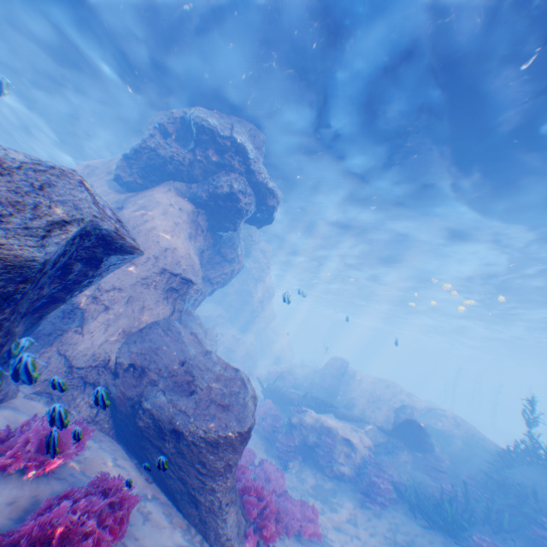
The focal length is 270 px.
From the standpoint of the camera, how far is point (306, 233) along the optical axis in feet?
74.5

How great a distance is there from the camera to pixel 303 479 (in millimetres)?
12195

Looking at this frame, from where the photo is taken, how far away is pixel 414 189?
13633 mm

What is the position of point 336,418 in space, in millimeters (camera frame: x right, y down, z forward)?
(3612, 8330, 15727)

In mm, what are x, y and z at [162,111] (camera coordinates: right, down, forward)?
(-5422, -7934, 13398)

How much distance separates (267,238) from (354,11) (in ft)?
64.0

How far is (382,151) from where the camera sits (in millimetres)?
11875

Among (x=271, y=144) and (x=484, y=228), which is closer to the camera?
(x=271, y=144)

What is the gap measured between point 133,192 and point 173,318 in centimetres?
663

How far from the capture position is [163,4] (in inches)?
340

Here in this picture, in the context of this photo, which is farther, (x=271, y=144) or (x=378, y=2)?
(x=271, y=144)

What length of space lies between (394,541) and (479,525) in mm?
3614

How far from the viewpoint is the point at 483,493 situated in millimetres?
11344

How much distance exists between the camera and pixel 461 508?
10297 mm

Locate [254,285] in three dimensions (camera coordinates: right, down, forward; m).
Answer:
(-1.92, 1.24, 27.28)

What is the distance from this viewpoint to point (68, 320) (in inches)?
277

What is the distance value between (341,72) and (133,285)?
959 cm

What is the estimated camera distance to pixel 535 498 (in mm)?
10219

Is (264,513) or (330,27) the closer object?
(264,513)

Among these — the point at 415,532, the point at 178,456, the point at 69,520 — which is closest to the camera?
the point at 69,520

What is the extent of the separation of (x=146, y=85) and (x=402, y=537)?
20271 millimetres

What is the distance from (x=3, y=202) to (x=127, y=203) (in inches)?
348

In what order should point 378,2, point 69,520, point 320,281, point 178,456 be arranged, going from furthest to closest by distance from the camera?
point 320,281, point 378,2, point 178,456, point 69,520
